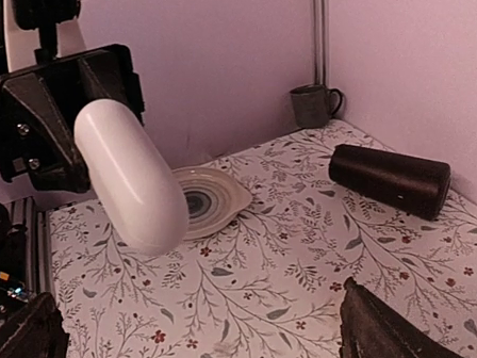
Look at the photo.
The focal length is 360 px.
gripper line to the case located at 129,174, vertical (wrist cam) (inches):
up by 0.8
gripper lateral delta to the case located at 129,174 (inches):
left by 0.9
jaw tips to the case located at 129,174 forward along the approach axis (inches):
1.5
